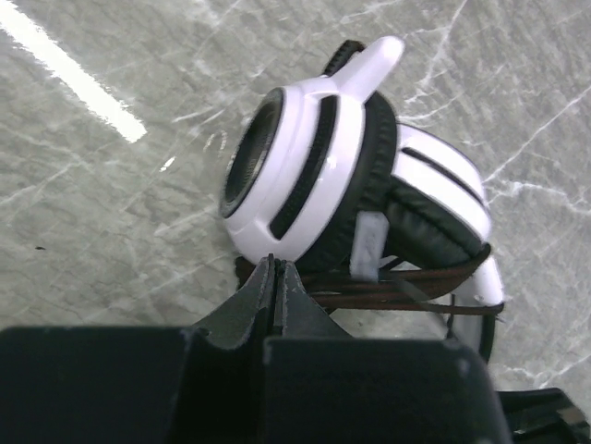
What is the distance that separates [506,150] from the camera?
0.33 metres

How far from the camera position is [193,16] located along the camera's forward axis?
0.20 meters

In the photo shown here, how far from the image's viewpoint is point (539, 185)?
0.35 meters

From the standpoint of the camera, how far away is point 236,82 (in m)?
0.22

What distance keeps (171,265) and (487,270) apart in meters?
0.18

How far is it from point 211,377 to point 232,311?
0.04 m

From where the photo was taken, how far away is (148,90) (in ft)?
0.64

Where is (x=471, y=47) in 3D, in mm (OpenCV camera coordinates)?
(147, -146, 297)

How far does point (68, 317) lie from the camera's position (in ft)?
0.62

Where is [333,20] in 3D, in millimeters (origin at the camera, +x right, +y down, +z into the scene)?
(27, -136, 241)

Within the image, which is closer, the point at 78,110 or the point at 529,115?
the point at 78,110

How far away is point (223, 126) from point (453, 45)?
204 mm

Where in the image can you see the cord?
(406, 294)

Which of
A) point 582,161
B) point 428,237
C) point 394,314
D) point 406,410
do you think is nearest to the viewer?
point 406,410

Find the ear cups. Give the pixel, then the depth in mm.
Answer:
(305, 176), 145 mm

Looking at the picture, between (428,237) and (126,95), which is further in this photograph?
(126,95)

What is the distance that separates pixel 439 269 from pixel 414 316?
0.13 m

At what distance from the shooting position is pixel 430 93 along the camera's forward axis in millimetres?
282

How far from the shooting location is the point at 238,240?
16.8 centimetres
